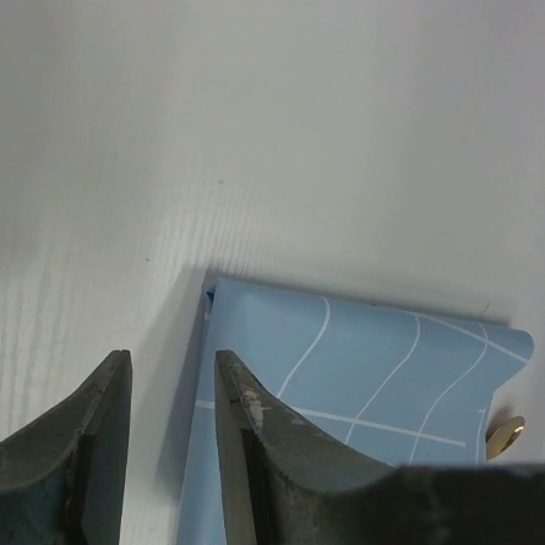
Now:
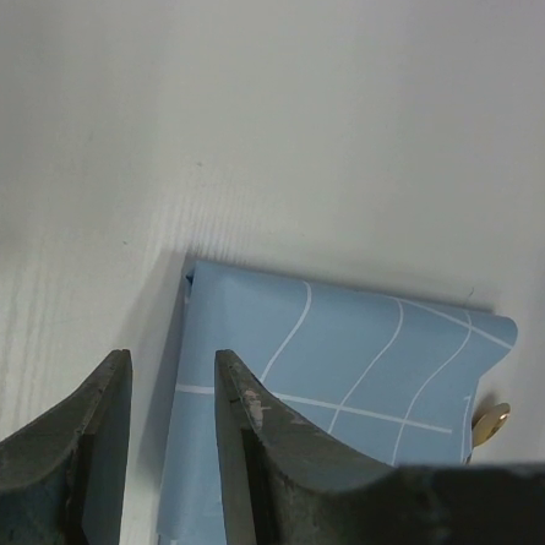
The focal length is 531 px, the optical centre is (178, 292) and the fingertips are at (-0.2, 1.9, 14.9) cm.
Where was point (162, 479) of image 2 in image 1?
[182, 495]
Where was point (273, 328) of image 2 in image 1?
[292, 344]
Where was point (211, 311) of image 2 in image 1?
[231, 327]
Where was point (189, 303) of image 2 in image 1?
[209, 319]
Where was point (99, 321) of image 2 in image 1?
[121, 338]
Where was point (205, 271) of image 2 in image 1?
[226, 287]
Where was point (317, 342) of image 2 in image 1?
[335, 357]
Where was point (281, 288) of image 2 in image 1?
[300, 304]
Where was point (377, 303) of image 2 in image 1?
[395, 317]
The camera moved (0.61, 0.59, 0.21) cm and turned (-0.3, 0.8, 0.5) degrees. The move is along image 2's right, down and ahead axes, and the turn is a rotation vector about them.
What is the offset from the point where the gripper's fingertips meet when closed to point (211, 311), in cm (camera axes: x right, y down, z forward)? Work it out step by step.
Match in image 1: (231, 327)
Lens distortion: small
Corrected for the turn = (231, 327) rotated by (0.3, -0.8, -0.5) degrees = (224, 324)
Shift in x = 224 - 211 = 13 px
Pixels from centre = 224 - 178 = 46 px
Depth = (focal length · move right - pixels from centre · move ahead) / shift = (531 · 0.61 - 46 · 0.21) / 13 = (323.91 - 9.66) / 13 = 314.25 / 13 = 24.2 cm
Right of the camera = (x - centre x) · depth / focal length = (211 - 178) · 24.2 / 531 = 1.5 cm
Down from the camera = (y - centre y) · depth / focal length = (311 - 292) · 24.2 / 531 = 0.9 cm
From the fingertips = (right, down, depth) - fingertips = (1.5, 0.9, 24.2) - (-0.2, 1.9, 14.9) = (1.7, -1.0, 9.3) cm
Between the fingers? no
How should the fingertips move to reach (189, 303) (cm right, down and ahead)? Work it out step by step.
Match in image 1: (209, 319)
Lens distortion: small
Corrected for the turn = (209, 319) rotated by (0.3, -0.8, -0.5) degrees = (202, 316)
Shift in x = 202 - 189 = 13 px
Pixels from centre = 202 - 178 = 24 px
Depth = (focal length · move right - pixels from centre · move ahead) / shift = (531 · 0.61 - 24 · 0.21) / 13 = (323.91 - 5.04) / 13 = 318.87 / 13 = 24.5 cm
Right of the camera = (x - centre x) · depth / focal length = (189 - 178) · 24.5 / 531 = 0.5 cm
Down from the camera = (y - centre y) · depth / focal length = (303 - 292) · 24.5 / 531 = 0.5 cm
From the fingertips = (right, down, depth) - fingertips = (0.5, 0.5, 24.5) - (-0.2, 1.9, 14.9) = (0.7, -1.4, 9.6) cm
Between the fingers? no
